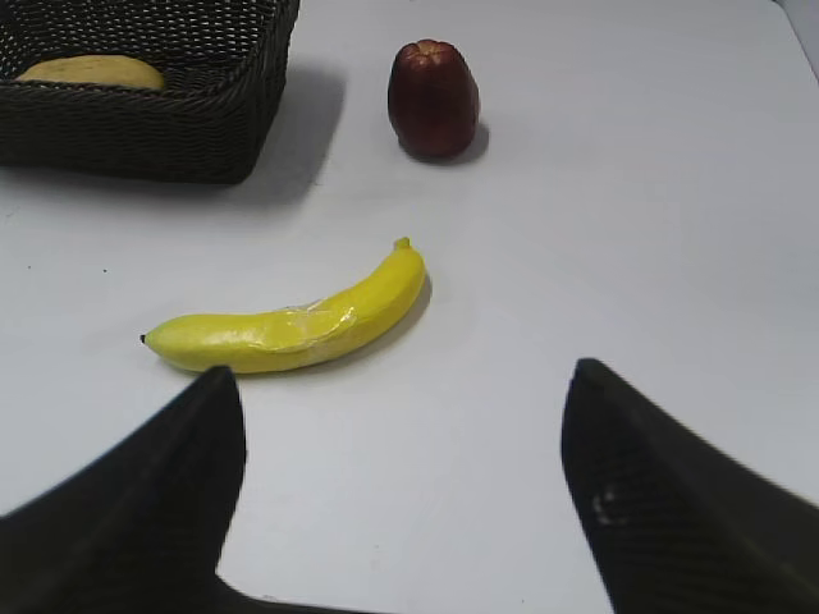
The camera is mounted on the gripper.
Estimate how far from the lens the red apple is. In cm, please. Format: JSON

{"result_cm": 45.1}

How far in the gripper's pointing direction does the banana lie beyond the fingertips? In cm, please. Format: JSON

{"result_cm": 22.5}

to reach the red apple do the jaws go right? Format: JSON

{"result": true}

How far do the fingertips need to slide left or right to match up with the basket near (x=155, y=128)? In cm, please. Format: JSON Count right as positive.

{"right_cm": -16.3}

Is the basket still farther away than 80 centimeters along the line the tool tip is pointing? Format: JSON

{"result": false}

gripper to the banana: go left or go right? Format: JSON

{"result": "left"}

